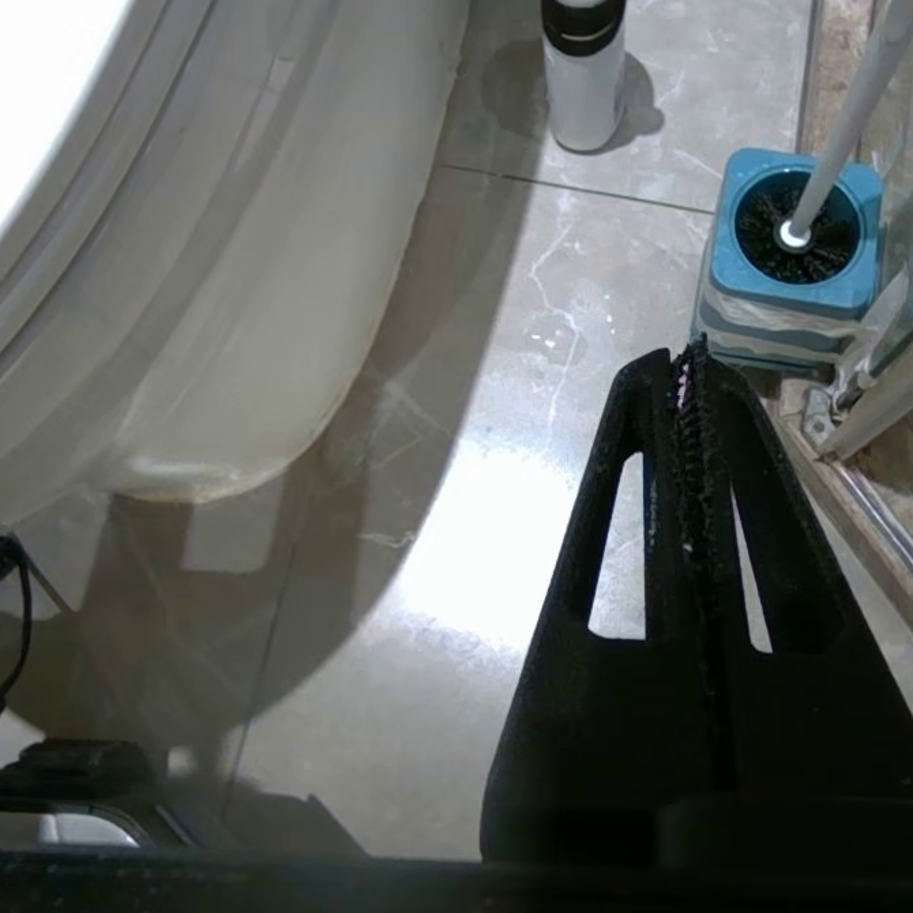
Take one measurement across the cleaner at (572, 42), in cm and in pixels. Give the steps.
True span ≈ 5.4 cm
Opposite edges: (544, 42), (623, 42)
Span in pixels = 623 - 544 = 79 px
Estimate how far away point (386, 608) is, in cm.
64.5
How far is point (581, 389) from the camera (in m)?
0.68
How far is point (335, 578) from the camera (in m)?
0.65
